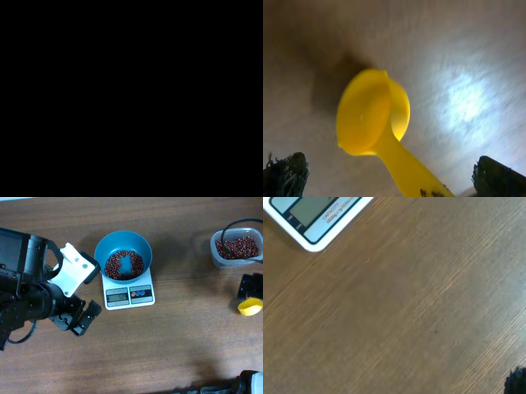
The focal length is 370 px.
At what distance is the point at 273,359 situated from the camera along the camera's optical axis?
12.50 inches

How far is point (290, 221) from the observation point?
30.1cm

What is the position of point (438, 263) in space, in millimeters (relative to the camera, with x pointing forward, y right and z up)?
(342, 38, 30)

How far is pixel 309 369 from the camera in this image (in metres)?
0.323

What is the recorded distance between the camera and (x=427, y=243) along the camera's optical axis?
0.340 meters

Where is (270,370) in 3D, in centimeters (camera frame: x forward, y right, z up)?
(31.7, -10.8, -6.6)

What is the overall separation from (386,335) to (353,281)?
0.184ft

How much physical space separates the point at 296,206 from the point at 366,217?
0.065 metres

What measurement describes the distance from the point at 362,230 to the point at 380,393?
0.145 meters

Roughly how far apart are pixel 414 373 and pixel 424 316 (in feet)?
0.165

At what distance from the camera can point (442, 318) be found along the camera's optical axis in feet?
1.126

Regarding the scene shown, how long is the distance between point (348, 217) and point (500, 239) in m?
0.142

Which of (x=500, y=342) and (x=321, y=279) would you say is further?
(x=500, y=342)

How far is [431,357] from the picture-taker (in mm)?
341

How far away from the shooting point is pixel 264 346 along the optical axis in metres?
0.316

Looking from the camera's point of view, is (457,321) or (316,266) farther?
(457,321)

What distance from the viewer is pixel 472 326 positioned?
348mm

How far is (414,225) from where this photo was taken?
338mm

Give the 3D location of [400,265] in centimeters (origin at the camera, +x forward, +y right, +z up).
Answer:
(33.6, 0.5, 2.7)

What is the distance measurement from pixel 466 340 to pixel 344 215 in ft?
0.509

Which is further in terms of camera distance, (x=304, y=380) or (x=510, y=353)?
(x=510, y=353)
